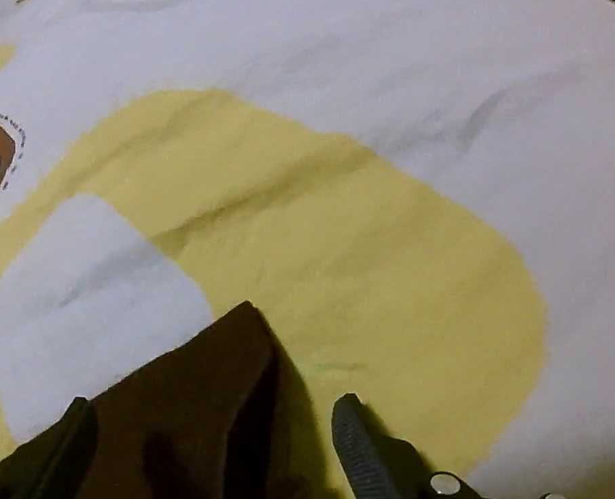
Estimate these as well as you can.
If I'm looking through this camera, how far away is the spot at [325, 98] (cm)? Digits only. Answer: 18.3
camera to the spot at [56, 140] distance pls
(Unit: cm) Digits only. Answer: 22.8
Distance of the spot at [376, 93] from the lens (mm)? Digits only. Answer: 178
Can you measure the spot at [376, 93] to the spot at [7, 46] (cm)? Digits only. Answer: 52.5
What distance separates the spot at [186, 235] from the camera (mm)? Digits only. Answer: 159
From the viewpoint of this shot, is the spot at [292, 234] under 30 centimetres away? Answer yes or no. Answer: Yes.
